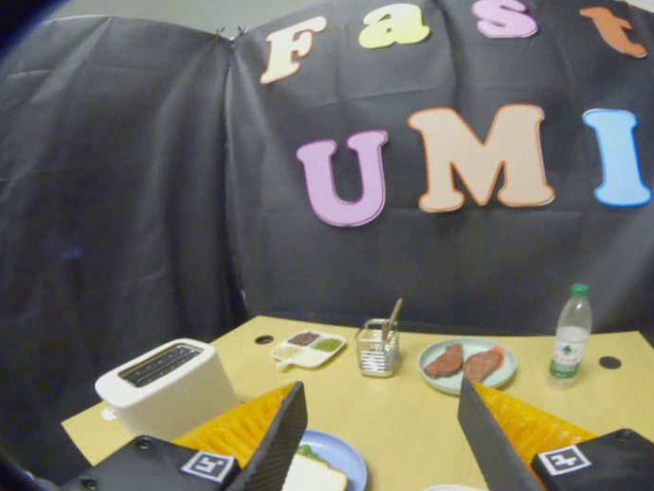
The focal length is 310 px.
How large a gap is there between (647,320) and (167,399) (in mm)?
1109

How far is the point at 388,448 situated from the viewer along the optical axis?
362 mm

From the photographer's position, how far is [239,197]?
3.512 ft

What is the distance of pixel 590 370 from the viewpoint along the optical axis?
0.40 meters

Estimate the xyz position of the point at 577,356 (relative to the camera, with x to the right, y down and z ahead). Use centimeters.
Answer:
(40.6, 20.8, 35.3)

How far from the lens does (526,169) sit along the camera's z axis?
0.62 meters

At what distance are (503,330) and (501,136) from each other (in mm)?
599

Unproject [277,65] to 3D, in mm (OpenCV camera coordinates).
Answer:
(-220, -755, 946)

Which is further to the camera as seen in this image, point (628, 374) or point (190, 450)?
point (628, 374)

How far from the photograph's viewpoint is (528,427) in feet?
0.24

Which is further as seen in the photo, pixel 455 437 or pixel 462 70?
pixel 462 70

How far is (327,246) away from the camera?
0.95 m

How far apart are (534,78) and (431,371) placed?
861 mm

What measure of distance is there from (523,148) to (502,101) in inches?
6.18

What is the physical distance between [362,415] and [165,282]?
73.3 centimetres

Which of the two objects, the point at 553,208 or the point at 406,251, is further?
the point at 406,251

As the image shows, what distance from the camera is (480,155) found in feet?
2.20

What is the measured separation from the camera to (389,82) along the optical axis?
2.480 feet

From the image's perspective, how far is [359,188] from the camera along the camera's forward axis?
86.2cm

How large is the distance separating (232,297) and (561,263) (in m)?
1.07

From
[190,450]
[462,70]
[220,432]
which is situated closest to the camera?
[190,450]

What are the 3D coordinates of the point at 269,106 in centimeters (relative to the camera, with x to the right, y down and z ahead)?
(-22.3, -55.6, 97.9)

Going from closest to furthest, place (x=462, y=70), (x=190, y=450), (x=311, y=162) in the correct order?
(x=190, y=450), (x=462, y=70), (x=311, y=162)
